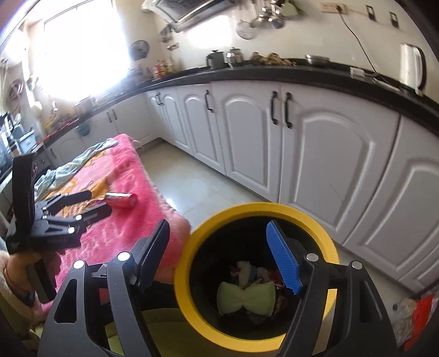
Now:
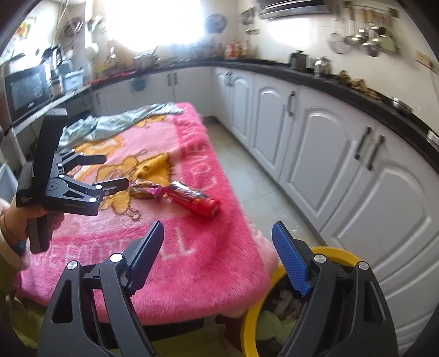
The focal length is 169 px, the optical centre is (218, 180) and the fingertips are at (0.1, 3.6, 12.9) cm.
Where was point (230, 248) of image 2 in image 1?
[145, 223]
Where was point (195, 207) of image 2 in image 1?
[120, 204]
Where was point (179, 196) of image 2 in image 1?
[111, 200]
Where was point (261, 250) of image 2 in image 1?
[169, 219]
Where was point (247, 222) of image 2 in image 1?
[159, 203]
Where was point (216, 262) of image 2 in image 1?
[136, 235]
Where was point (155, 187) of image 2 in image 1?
[99, 201]
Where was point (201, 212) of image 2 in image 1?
[124, 205]
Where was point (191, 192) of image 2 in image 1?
[117, 195]
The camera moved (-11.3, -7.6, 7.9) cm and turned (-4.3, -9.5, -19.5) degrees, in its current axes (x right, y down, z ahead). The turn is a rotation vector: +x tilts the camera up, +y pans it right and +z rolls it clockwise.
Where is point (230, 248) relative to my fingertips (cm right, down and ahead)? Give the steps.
In image 1: (145, 223)
Lens distortion: too large to triangulate
Estimated depth ~ 21.5 cm
Right of the camera ~ 1.7 cm
Down from the camera ~ 9.2 cm
From the fingertips = (right, down, depth) - fingertips = (1.7, 9.2, 21.5) - (0.1, 3.6, 12.9) = (1.6, 5.6, 8.6) cm
Between the fingers? no
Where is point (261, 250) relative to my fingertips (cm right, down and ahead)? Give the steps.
In image 1: (169, 219)
Lens distortion: too large to triangulate
Estimated depth ~ 21.9 cm
Right of the camera ~ 6.1 cm
Down from the camera ~ 10.0 cm
From the fingertips = (right, down, depth) - fingertips = (6.1, 10.0, 21.9) - (0.1, 3.6, 12.9) = (6.0, 6.4, 9.0) cm
Between the fingers? no
